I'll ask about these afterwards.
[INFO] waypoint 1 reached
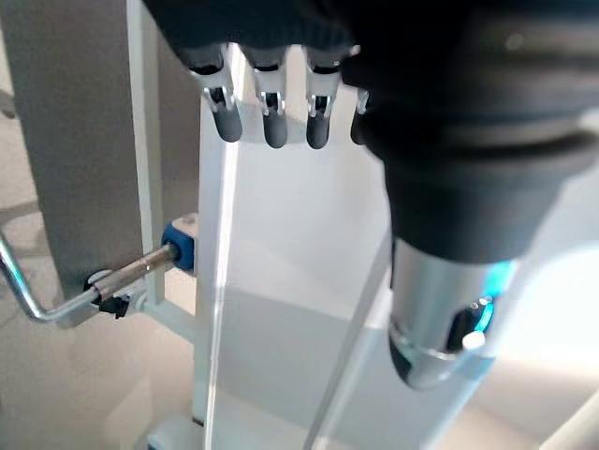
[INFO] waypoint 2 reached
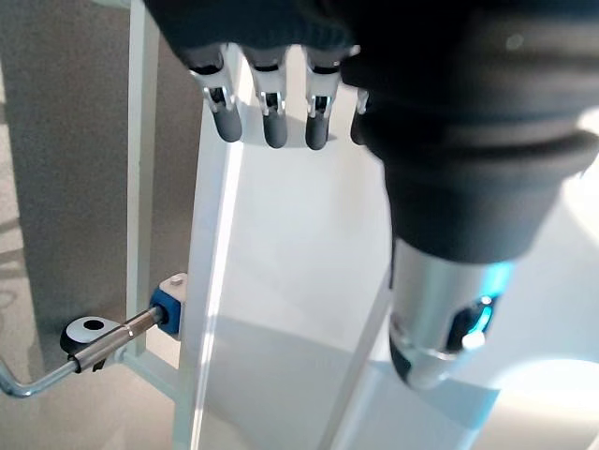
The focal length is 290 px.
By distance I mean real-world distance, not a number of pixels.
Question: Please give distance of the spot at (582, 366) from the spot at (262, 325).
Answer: ~0.212 meters

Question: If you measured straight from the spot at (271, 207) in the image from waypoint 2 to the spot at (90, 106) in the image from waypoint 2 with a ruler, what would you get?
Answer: ~0.530 meters

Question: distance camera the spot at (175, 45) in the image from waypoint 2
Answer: ~0.081 meters

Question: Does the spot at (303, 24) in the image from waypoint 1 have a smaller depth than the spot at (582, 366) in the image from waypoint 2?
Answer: yep

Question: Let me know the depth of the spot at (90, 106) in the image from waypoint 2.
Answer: ~0.529 meters

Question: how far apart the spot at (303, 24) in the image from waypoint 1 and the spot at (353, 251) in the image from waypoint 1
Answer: ~0.165 meters

